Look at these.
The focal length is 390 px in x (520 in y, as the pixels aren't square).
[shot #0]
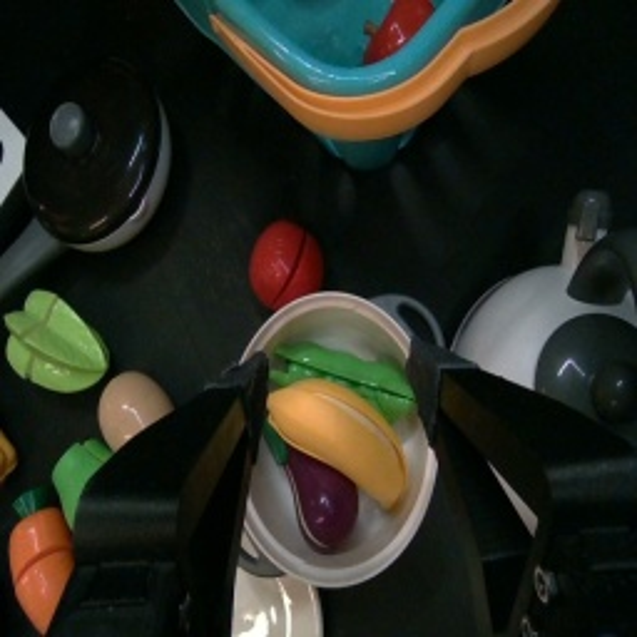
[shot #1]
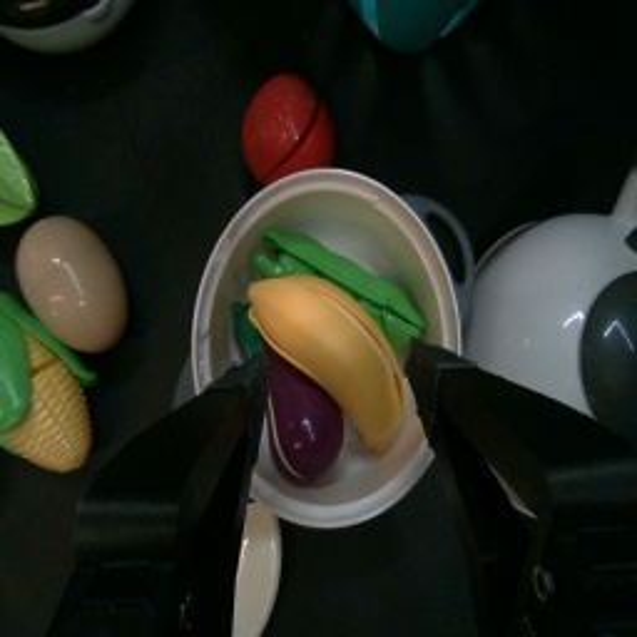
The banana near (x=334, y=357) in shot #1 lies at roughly 6.6 inches from the camera.
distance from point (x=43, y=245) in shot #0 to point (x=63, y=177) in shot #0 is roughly 2.0 inches
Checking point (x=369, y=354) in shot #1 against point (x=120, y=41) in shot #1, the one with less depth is point (x=369, y=354) in shot #1.
